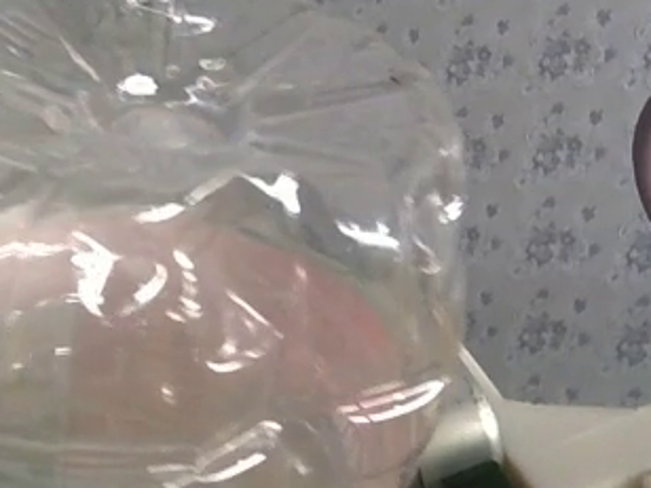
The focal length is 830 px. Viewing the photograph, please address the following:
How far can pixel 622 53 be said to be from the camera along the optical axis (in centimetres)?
71.8

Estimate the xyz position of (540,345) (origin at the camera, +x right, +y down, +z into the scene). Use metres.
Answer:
(0.199, 0.093, 0.815)

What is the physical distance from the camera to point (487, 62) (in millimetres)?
774

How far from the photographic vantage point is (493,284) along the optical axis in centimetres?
82.2

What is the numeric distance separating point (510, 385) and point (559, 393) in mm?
46

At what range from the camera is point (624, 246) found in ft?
2.486

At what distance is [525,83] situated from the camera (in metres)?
0.762

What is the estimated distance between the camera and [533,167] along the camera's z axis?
0.778 m

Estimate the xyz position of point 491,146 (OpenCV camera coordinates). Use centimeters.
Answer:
(15.4, -9.2, 79.1)

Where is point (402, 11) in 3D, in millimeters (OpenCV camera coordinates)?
(74, -226, 799)

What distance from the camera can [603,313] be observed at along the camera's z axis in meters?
0.780

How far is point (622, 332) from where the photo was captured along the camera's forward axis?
30.54 inches

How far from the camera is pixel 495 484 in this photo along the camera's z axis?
0.134 m
